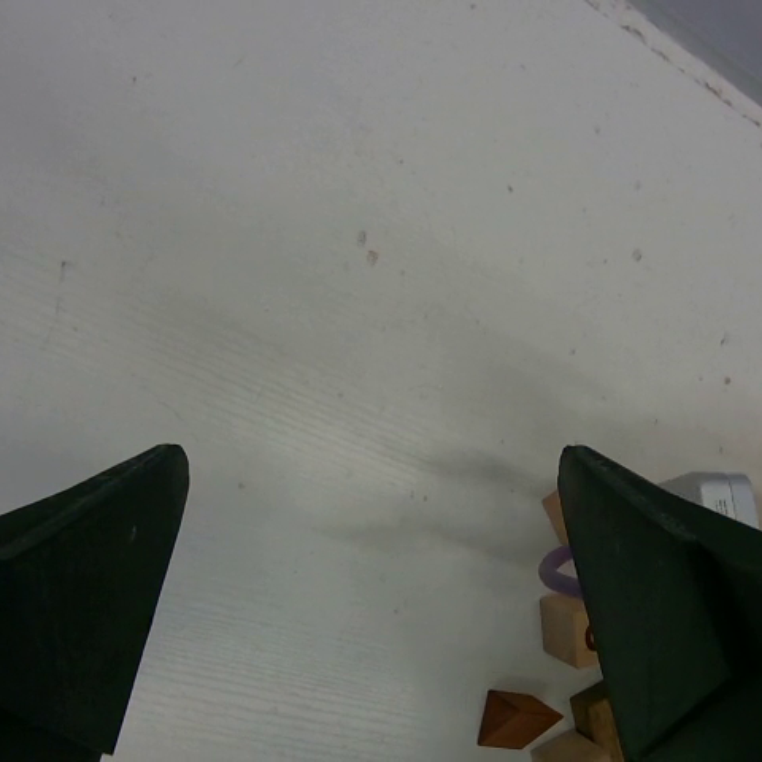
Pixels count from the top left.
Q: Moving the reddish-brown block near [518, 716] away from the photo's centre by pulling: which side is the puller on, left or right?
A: Right.
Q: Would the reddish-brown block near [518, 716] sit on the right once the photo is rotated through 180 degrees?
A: No.
